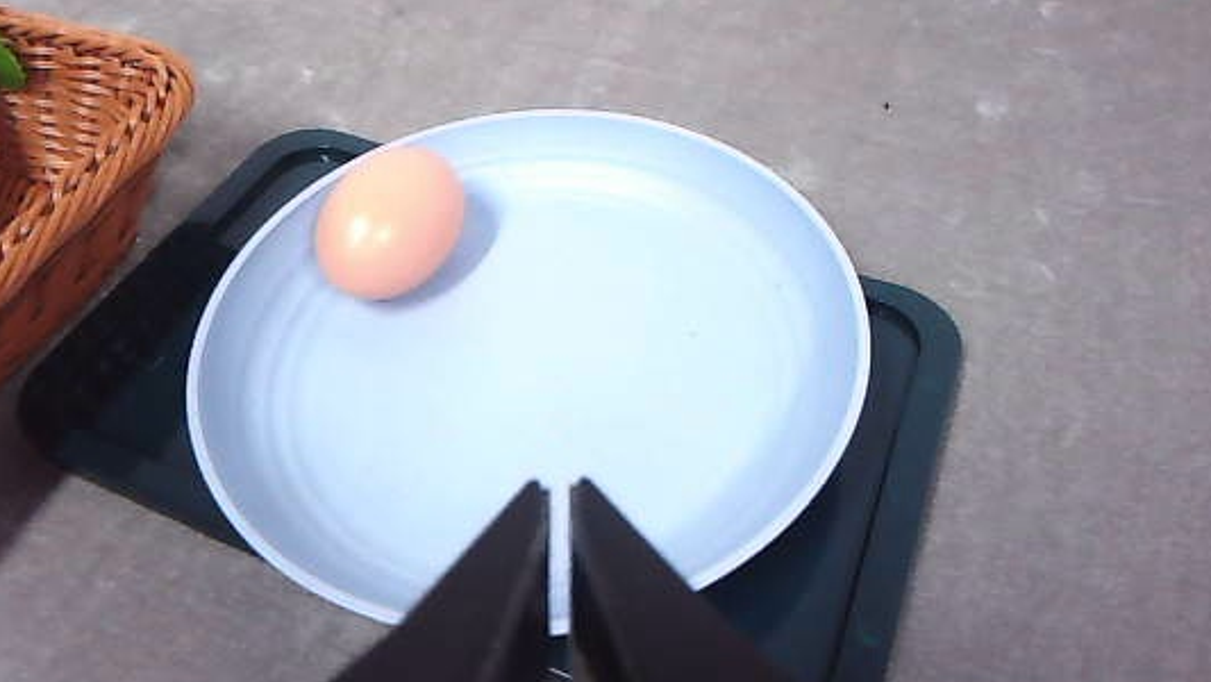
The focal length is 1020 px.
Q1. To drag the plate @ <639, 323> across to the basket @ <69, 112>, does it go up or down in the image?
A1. up

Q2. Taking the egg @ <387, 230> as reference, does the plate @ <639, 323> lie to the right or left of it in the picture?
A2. right

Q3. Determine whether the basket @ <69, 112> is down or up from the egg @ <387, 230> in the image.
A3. up

